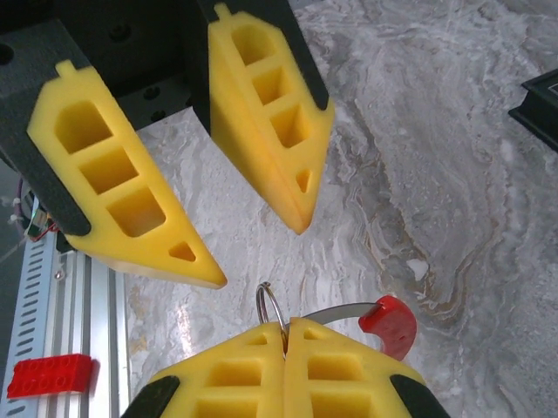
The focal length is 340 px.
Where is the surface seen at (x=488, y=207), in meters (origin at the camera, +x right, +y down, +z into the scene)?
(0.212, -0.002, 0.344)

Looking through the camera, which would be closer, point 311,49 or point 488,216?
point 488,216

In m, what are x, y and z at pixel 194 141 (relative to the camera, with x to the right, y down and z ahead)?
(-0.119, -0.095, 0.476)

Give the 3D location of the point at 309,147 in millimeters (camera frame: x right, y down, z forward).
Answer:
(8, -18, 98)

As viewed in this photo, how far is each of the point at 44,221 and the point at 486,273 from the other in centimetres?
51.1

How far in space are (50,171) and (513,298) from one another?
346 mm

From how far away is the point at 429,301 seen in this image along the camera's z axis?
1.002 ft

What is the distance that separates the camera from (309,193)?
99 mm

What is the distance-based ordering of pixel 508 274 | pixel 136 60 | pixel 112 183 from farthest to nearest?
pixel 508 274 > pixel 136 60 > pixel 112 183

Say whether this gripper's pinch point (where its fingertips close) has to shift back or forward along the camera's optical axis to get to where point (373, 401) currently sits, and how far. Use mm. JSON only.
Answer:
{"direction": "back", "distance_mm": 36}

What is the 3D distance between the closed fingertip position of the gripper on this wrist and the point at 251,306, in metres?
0.25

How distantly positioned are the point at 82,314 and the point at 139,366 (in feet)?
0.31

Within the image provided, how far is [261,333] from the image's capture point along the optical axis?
8.3 centimetres

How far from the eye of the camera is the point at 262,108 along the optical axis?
94mm

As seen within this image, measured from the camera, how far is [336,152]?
41.9 centimetres

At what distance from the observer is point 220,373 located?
0.07 metres

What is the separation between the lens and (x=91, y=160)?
7.8 centimetres

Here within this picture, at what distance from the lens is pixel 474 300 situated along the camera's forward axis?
11.78 inches

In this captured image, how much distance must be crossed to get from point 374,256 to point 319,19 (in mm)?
453

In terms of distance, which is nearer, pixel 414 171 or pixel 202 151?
pixel 414 171

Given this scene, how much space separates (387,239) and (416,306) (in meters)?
0.07

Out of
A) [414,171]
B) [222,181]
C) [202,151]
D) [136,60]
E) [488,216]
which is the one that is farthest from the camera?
[202,151]

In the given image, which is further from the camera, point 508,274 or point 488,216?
point 488,216

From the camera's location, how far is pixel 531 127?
1.250 feet

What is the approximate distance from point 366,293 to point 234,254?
14.3 cm

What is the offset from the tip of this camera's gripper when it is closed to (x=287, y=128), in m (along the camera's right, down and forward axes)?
(0.001, -0.060, 0.010)

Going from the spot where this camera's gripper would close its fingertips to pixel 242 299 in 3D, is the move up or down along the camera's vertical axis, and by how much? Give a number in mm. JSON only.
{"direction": "down", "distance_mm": 54}
